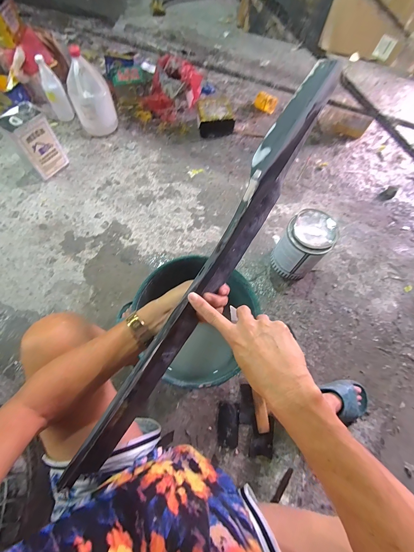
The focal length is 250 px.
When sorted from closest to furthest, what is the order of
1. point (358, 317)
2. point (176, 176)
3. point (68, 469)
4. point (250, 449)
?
point (68, 469)
point (250, 449)
point (358, 317)
point (176, 176)

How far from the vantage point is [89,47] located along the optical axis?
152.7cm

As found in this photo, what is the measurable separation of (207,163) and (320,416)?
3.814ft

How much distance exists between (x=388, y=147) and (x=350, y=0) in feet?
2.933

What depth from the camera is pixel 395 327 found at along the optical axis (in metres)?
0.928

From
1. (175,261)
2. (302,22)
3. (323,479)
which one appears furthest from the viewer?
(302,22)

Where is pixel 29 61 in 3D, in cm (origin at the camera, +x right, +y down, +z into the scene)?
(-81.6, -98.4, 114.9)

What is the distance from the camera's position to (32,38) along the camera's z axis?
1110mm

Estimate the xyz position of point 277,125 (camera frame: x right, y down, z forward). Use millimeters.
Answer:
(116, -250, 415)

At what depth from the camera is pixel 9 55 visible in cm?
108.9

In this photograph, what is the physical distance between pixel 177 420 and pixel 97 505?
0.526 m

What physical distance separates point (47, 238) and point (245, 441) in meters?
1.028

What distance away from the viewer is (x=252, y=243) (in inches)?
40.45

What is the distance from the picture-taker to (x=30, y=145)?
969mm

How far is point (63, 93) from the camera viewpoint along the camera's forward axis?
3.816 feet

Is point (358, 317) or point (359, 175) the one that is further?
point (359, 175)

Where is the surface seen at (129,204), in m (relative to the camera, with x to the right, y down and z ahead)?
(-0.337, -0.310, 1.087)

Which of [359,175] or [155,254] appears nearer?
[155,254]

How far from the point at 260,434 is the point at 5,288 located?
3.337ft

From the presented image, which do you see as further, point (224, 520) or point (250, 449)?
point (250, 449)

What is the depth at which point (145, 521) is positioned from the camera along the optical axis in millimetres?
296

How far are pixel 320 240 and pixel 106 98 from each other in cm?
107.8

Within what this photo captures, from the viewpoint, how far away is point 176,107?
1.297 meters
